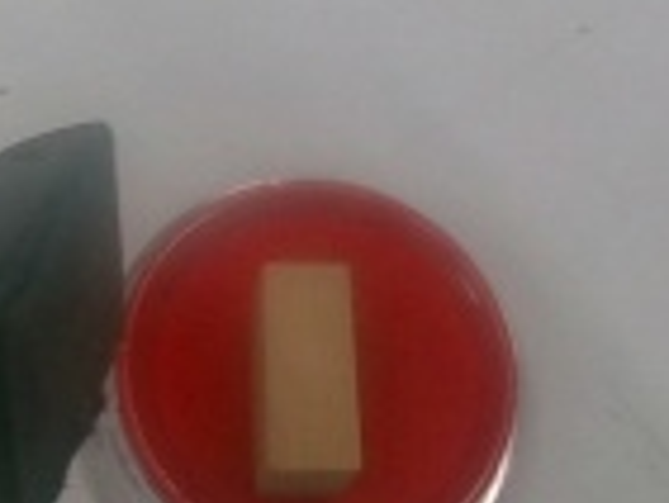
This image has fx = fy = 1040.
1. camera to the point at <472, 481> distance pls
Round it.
19 centimeters.
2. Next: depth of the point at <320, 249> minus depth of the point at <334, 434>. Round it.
4 centimeters.
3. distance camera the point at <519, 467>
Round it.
21 centimeters.
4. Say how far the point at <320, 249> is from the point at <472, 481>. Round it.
5 centimeters.
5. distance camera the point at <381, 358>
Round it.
20 centimeters.
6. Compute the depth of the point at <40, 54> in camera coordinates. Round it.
23 centimeters.
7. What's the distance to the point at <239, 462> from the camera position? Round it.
18 centimeters.
